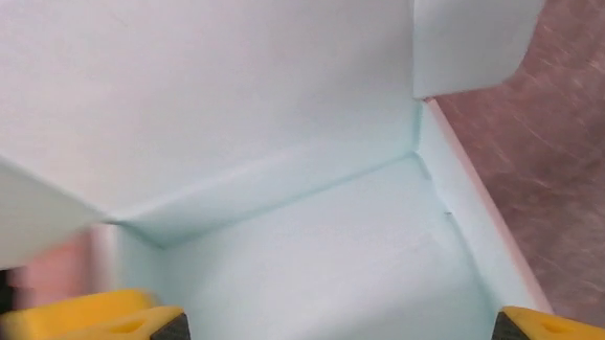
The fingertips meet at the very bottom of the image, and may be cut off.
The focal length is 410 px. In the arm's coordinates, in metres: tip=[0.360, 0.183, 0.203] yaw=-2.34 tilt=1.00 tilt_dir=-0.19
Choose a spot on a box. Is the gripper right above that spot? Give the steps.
Box: pixel (217, 88)
Spot straight below the gripper: (555, 314)
Offset right in the image ≈ -0.042 m
Offset up in the image ≈ 0.072 m
Image right, in the arm's axes = (cos(yaw), sin(yaw)) = (cos(-2.34), sin(-2.34)) = (-0.696, -0.718)
Image up, in the arm's axes = (-sin(yaw), cos(yaw)) = (0.718, -0.696)
Move = offset right * image right + offset up * image up = -0.042 * (-0.696, -0.718) + 0.072 * (0.718, -0.696) = (0.081, -0.020) m
New position = tip + move = (0.360, 0.183) + (0.081, -0.020) = (0.441, 0.163) m
Distance to move = sqrt(0.081^2 + (-0.020)^2) = 0.083 m
Lined up (within 0.02 m)? 0.083 >= 0.02, so no
